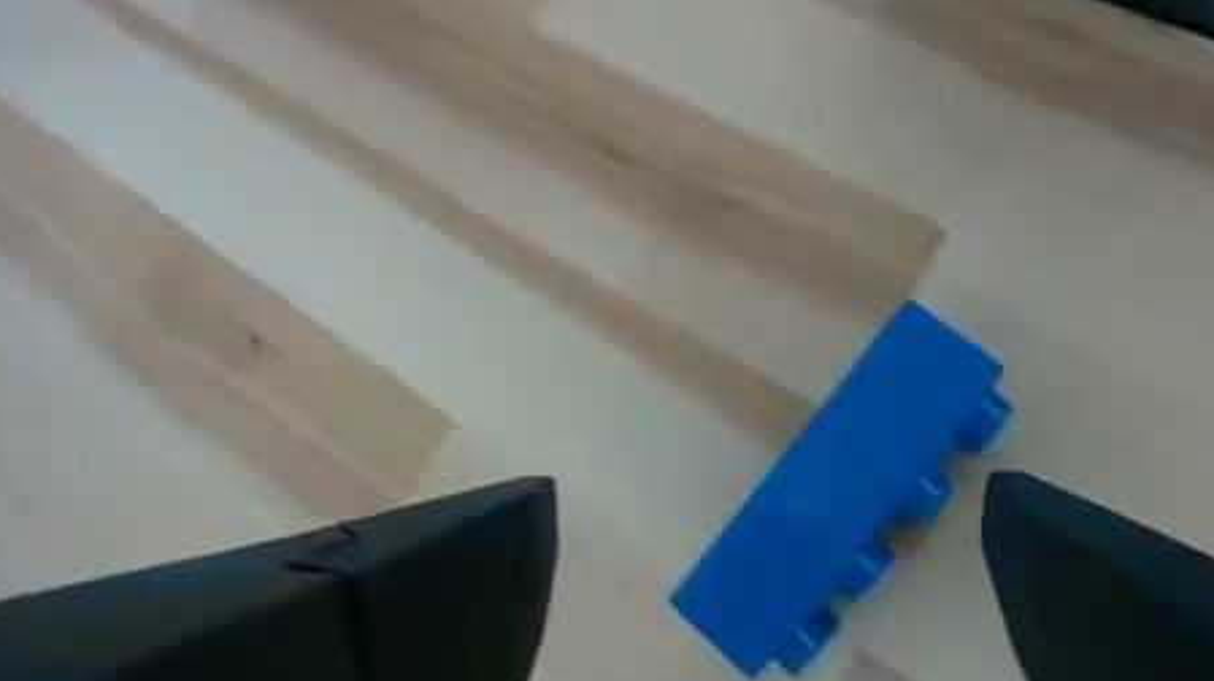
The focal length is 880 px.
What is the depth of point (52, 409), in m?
0.238
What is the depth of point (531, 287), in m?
0.202
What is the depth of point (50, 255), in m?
0.248
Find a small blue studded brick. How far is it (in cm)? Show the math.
Position in the image: (850, 498)
Edge pixels: (723, 654), (971, 341)
Apparent size = sqrt((971 - 723)^2 + (654 - 341)^2) = 399 px
Real size: about 6.7 cm
Distance from the camera = focal length * real size / apparent size = 880 * 6.7 / 399 = 14.8 cm
